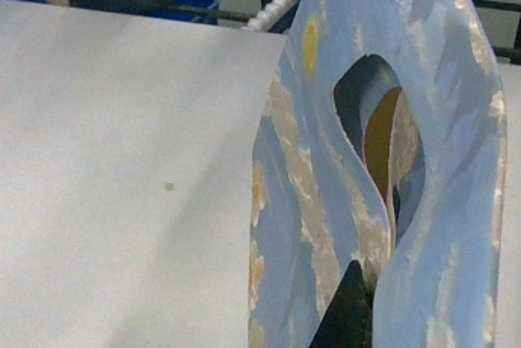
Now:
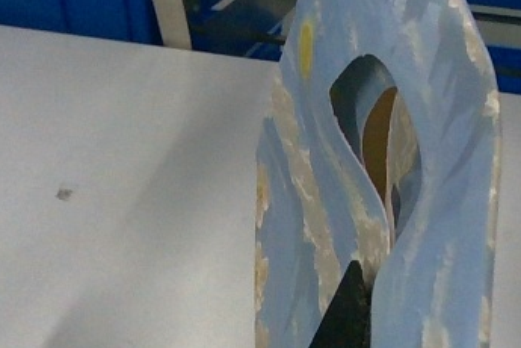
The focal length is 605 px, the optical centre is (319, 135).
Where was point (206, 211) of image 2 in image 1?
[44, 130]
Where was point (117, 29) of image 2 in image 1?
out of view
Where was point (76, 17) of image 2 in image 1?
out of view
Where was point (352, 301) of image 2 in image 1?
on the gripper
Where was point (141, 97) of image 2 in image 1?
[15, 44]
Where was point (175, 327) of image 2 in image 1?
out of view
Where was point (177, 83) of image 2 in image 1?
[49, 33]
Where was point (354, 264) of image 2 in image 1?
on the gripper
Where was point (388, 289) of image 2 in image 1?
on the gripper
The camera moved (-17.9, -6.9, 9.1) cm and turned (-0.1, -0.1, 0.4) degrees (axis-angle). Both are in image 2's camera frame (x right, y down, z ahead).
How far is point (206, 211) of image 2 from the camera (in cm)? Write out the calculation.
Same point in image 1: (44, 130)
Lens distortion: small
Without the rotation = (44, 130) rotated by (0.1, 0.1, -0.4) degrees = (45, 131)
Disparity in x = 45 - 206 = -161 px
Pixels from centre = 45 - 319 = -274 px
Depth = (focal length * move right - pixels from centre * move ahead) / disparity = (605 * (-17.9) - (-274) * 9.1) / (-161) = (-10829.5 - (-2493.4)) / (-161) = -8336.1 / (-161) = 51.8 cm
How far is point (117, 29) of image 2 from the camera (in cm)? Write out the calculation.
Same point in image 1: out of view, so can't triangulate
Depth by eye: about 79.4 cm
